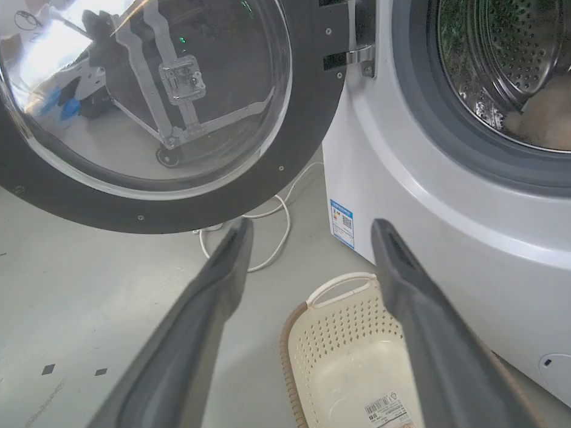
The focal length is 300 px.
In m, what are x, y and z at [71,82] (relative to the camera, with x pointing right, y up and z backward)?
(-0.231, 0.143, -0.325)

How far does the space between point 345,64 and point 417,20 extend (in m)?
0.098

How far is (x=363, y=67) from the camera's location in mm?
420

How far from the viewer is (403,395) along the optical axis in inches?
17.91

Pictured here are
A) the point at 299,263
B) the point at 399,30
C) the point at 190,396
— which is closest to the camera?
the point at 190,396

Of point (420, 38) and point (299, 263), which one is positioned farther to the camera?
point (299, 263)

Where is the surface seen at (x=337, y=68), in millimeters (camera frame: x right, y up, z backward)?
(69, 196, -392)

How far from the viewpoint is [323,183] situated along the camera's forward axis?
0.958 metres

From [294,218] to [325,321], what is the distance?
0.406 meters

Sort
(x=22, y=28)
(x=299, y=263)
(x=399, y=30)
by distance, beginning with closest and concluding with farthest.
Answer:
1. (x=22, y=28)
2. (x=399, y=30)
3. (x=299, y=263)

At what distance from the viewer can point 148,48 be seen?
32.8 cm

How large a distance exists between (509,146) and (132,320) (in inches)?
29.89

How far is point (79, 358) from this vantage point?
1.980 feet

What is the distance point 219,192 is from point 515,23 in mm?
654

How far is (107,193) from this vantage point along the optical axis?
1.284 ft

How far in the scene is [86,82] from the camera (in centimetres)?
32.9

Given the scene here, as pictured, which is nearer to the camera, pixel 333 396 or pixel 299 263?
pixel 333 396

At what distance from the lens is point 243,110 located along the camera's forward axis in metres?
0.392

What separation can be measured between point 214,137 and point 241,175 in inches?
2.48

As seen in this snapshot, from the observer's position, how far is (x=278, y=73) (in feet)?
1.231

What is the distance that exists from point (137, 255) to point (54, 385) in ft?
1.095

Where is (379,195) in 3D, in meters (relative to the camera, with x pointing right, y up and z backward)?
(0.162, 0.032, -0.504)

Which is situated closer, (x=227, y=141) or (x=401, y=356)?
(x=227, y=141)
